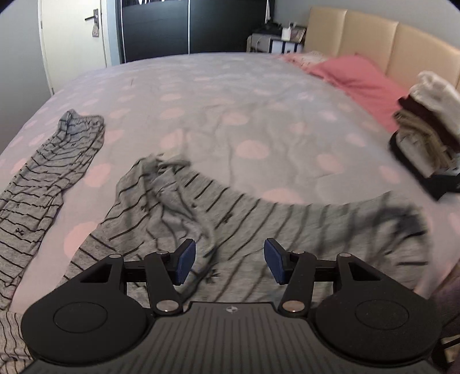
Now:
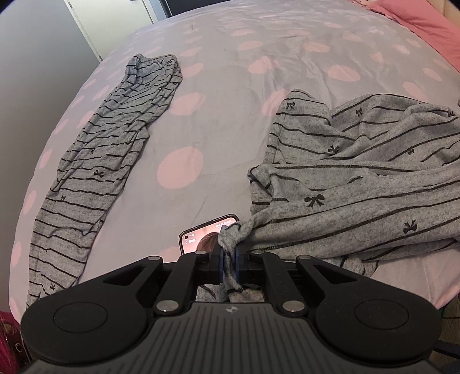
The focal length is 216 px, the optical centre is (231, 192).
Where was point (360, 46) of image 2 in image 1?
[281, 116]
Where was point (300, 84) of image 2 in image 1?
[203, 162]
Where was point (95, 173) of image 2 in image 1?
[17, 230]
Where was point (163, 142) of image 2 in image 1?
[72, 212]
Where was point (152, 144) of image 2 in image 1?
[63, 213]
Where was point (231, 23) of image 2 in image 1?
[166, 83]
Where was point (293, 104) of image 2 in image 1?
moved
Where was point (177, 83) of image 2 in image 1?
[96, 150]
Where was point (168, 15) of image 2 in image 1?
[121, 60]
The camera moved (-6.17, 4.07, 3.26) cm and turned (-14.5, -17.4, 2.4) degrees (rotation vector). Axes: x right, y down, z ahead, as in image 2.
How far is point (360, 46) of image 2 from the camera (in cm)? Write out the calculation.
Match in image 1: (281, 116)
Lens distortion: too large to triangulate
Depth by eye ≈ 40.5 cm
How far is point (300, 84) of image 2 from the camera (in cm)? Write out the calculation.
Match in image 1: (203, 162)
Lens distortion: too large to triangulate
Depth by eye ≈ 33.8 cm
